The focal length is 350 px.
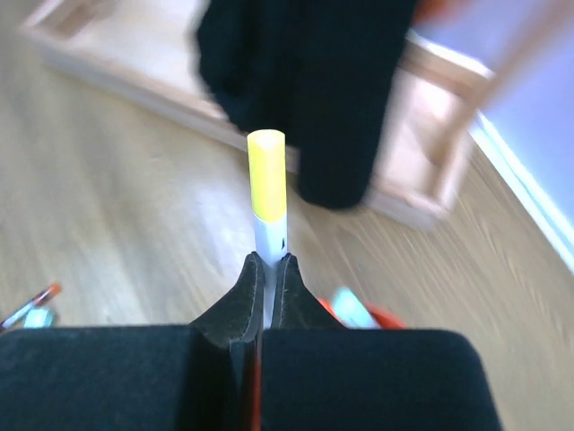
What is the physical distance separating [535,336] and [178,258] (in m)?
0.42

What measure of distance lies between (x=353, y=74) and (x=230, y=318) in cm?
19.2

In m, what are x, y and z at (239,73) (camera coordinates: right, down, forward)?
(-0.054, -0.158, 0.385)

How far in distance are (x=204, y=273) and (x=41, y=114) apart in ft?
1.01

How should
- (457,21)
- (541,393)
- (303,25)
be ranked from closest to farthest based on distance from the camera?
(303,25) → (541,393) → (457,21)

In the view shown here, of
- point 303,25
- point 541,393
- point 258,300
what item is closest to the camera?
point 258,300

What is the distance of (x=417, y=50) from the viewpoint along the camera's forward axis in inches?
18.69

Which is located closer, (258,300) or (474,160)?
(258,300)

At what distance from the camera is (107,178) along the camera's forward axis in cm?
43.5

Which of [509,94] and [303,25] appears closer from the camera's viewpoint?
[303,25]

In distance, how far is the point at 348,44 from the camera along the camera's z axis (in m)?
0.22

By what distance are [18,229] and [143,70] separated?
25.7cm

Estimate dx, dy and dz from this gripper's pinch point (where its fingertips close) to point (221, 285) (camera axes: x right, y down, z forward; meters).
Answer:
(-0.071, 0.057, 0.253)

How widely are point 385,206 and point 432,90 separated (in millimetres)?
211

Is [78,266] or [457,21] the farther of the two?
[457,21]

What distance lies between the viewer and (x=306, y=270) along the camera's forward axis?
413mm

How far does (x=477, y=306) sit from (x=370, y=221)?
15.9 centimetres

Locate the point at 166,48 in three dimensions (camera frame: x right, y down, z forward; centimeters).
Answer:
(-17.6, -24.2, 49.9)

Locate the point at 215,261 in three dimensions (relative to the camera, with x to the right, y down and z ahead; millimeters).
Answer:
(-86, 52, 410)

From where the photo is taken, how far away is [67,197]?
0.42m

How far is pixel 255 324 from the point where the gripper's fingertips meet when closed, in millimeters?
70

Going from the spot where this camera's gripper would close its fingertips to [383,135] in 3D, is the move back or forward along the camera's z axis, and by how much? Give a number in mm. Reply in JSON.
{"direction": "forward", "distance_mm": 108}

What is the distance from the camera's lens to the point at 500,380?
15.22 inches

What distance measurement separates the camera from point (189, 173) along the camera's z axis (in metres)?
0.44

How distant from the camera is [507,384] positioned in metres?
0.39

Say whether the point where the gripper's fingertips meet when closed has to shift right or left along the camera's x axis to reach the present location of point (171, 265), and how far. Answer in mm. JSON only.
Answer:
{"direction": "left", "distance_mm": 130}

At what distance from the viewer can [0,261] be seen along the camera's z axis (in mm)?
395
